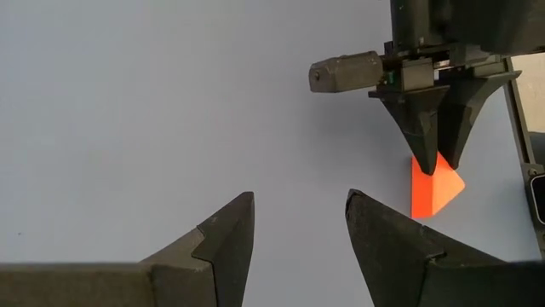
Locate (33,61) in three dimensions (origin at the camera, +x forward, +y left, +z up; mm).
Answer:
(239, 211, 83)

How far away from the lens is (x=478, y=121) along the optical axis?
27.0 cm

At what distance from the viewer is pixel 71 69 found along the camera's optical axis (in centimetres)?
24.1

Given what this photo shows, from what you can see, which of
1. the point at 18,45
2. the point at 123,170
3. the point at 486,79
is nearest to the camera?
the point at 486,79

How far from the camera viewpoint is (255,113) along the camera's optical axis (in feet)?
0.810

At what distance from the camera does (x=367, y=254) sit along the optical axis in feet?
0.278

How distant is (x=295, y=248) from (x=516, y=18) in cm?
18.8

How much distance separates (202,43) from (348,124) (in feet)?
0.521

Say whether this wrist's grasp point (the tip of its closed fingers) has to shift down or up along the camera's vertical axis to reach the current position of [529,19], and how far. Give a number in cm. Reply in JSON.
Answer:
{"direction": "up", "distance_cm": 8.3}

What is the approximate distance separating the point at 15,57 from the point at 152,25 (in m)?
0.118

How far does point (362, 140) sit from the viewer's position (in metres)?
0.251

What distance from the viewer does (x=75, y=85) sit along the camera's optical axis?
23.7 centimetres

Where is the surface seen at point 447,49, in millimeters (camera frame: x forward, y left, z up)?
(178, -113, 70)

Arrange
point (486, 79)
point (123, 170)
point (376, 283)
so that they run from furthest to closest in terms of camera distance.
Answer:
point (123, 170)
point (486, 79)
point (376, 283)

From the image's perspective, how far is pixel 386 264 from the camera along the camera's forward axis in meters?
0.074

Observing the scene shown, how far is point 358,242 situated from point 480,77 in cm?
16.8

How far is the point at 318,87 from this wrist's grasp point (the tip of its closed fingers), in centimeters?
9.0

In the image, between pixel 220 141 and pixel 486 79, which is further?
pixel 220 141

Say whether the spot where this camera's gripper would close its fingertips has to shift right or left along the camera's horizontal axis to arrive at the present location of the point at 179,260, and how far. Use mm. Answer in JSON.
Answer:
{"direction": "left", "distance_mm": 30}

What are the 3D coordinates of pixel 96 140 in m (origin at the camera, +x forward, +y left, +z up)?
(0.224, 0.146, 0.013)

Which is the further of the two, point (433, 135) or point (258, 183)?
point (258, 183)

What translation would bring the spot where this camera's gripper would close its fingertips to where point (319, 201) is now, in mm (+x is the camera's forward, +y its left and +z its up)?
(118, -27, -18)

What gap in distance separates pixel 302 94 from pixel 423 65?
10.6cm

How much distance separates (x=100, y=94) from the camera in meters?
0.237

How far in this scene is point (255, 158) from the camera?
23.4 centimetres

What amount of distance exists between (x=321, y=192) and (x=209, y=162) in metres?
0.096

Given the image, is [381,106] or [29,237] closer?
[29,237]
